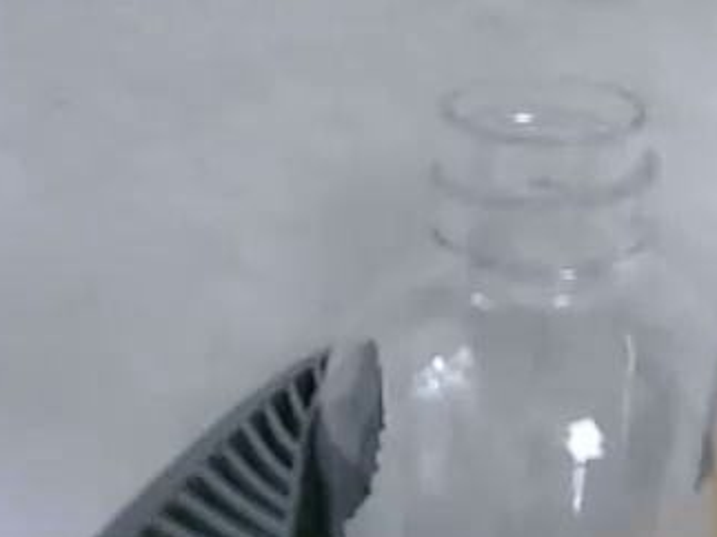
real distance the surface at x=98, y=123 to the surface at x=247, y=180 - 2 cm
est. distance the surface at x=247, y=14 to the surface at x=307, y=234 - 3 cm
the surface at x=571, y=216 depth from viewpoint - 14 cm
distance from camera to the surface at x=307, y=234 - 13 cm
depth to the surface at x=98, y=123 - 13 cm
estimated 3D distance, the surface at x=571, y=216 to the surface at x=513, y=356 - 2 cm
